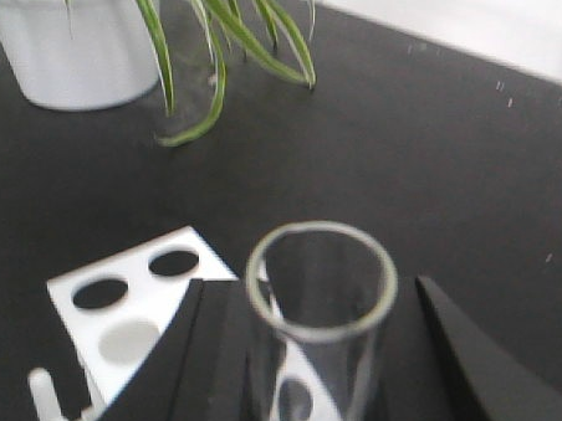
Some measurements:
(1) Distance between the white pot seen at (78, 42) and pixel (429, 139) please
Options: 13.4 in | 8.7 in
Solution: 13.4 in
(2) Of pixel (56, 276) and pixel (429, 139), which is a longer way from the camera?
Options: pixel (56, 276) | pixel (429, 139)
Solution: pixel (429, 139)
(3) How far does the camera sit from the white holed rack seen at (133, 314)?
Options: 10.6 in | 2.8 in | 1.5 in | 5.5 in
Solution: 10.6 in
